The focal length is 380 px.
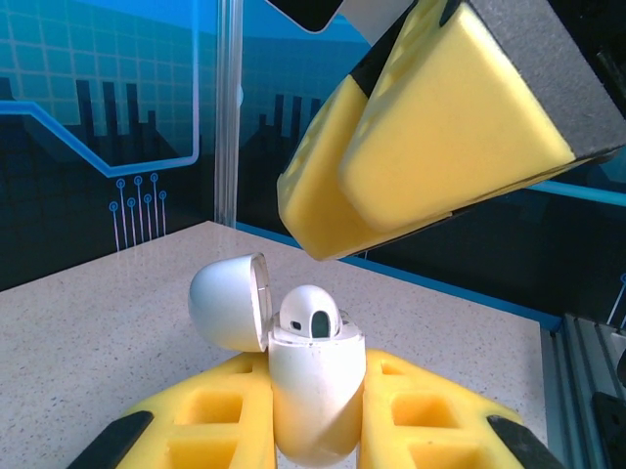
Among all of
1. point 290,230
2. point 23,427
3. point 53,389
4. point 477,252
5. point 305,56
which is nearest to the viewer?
point 290,230

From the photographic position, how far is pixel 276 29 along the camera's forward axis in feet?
2.49

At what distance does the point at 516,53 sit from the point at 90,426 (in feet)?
1.42

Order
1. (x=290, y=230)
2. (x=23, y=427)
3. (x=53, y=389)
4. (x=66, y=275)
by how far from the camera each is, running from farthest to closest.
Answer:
(x=66, y=275)
(x=53, y=389)
(x=23, y=427)
(x=290, y=230)

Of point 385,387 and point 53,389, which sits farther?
point 53,389

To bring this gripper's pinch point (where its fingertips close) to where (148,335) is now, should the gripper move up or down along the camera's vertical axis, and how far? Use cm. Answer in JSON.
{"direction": "down", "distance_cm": 9.6}

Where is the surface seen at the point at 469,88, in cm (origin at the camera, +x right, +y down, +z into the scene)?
(2.7, -2.5, 6.5)

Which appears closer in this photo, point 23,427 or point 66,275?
point 23,427

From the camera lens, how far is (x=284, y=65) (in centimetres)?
77.3

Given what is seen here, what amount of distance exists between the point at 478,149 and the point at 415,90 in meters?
0.01

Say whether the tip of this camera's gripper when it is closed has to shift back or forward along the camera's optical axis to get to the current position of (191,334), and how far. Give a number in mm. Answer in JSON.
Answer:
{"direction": "forward", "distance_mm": 403}

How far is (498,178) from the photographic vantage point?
0.222 ft

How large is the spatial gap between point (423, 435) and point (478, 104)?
0.185ft

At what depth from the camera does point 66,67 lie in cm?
55.5

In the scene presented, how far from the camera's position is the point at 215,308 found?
0.08 metres

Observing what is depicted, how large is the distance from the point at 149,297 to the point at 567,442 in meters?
0.56

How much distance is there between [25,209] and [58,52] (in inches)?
9.14

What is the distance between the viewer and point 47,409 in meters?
0.37

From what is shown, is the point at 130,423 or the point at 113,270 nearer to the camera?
the point at 130,423

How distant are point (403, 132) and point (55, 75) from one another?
2.139ft

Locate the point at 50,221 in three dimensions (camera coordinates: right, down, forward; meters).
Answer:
(-0.408, -0.020, 0.586)

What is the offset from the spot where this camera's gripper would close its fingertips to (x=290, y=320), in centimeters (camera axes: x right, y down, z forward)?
(-0.6, -1.6, -1.5)

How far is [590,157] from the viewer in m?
0.07

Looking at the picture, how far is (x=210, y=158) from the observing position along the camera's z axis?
86.5cm

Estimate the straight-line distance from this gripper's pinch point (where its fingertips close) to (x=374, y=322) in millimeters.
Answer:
491

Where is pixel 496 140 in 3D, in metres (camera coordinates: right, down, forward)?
(0.032, -0.016, 0.066)

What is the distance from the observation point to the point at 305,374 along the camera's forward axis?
70 millimetres
